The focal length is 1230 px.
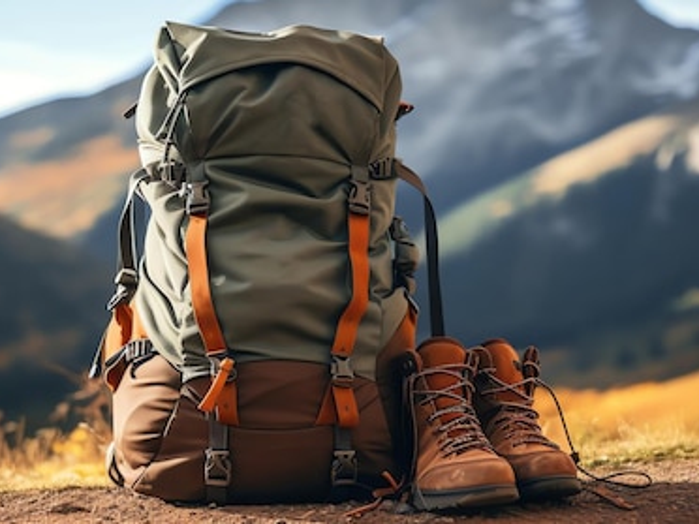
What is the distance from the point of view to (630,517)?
3.16 meters

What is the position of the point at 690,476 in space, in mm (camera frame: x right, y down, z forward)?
(1044, 656, 3808)

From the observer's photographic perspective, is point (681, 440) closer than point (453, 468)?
No

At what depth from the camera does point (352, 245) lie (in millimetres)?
3394

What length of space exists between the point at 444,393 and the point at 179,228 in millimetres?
859

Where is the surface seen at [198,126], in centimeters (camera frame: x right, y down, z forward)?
(-41, -37, 336)

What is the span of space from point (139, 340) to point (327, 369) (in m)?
0.59

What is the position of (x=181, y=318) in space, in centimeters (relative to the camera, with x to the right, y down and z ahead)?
(-46, 15, 335)

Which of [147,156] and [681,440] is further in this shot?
[681,440]

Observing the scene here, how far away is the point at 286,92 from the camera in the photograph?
11.0ft

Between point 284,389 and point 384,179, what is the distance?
2.26 feet

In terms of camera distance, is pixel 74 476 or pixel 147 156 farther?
pixel 74 476

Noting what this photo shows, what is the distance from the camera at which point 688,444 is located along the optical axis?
4388 mm

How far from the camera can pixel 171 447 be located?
3.36 metres

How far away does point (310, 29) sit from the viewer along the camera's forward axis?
3502 mm

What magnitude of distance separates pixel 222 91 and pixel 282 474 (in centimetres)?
105

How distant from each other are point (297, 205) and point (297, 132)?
20 cm

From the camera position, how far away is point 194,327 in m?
3.30

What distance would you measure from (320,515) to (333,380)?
0.36 metres

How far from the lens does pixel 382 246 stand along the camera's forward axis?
3549mm

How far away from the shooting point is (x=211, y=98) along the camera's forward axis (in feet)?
11.0
